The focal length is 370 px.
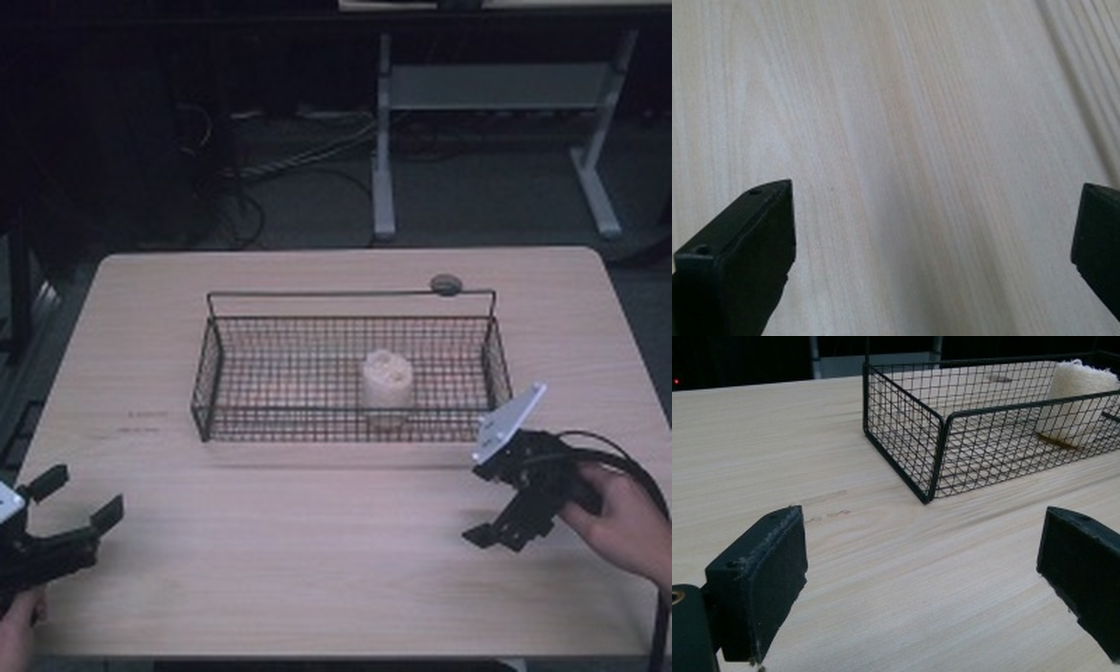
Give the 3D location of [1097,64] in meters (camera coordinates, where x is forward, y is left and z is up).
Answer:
(0.159, -0.088, 0.045)

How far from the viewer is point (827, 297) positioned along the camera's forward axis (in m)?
0.149

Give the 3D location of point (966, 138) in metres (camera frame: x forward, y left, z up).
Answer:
(0.158, -0.030, 0.013)

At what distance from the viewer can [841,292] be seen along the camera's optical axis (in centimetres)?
14.9

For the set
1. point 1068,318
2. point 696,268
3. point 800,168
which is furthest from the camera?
point 800,168

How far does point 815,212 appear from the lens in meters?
0.157

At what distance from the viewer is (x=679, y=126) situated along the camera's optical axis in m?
0.172

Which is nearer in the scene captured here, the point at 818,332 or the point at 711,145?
the point at 818,332

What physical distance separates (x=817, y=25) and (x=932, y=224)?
10.9cm

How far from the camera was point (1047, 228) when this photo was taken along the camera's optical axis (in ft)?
0.480

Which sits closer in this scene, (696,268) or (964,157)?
(696,268)

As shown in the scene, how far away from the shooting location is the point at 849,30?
0.572 ft

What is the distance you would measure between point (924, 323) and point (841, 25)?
0.138 meters

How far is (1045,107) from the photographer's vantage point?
157mm

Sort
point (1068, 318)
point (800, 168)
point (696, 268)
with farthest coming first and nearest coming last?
point (800, 168) > point (1068, 318) > point (696, 268)

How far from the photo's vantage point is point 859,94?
167mm

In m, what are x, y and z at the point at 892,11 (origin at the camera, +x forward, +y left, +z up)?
(0.174, 0.002, 0.075)

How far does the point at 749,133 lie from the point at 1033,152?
0.126m

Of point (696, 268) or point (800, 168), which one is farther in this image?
point (800, 168)

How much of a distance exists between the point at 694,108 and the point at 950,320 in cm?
15.0

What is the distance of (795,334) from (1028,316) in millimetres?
93

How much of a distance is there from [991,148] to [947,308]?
0.068 meters

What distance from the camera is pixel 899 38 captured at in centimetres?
17.1
